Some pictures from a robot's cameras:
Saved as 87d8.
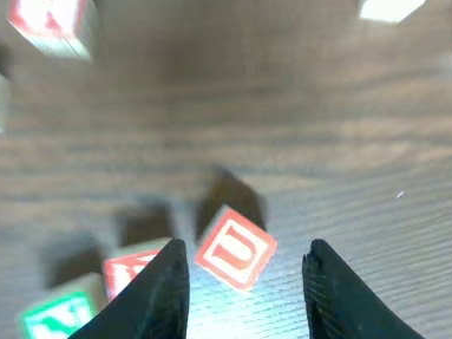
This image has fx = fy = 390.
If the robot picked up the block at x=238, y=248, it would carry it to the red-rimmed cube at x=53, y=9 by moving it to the left in the frame.
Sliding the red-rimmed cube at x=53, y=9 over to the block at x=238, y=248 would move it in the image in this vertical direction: down.
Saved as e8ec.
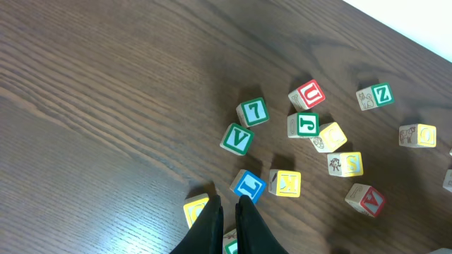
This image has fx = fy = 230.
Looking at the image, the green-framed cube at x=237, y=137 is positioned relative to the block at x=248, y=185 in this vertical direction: up.
